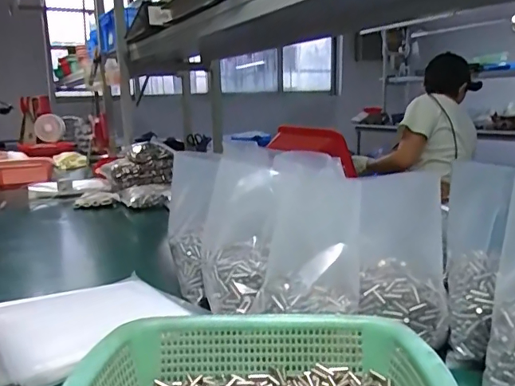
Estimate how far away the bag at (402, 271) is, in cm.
56.8
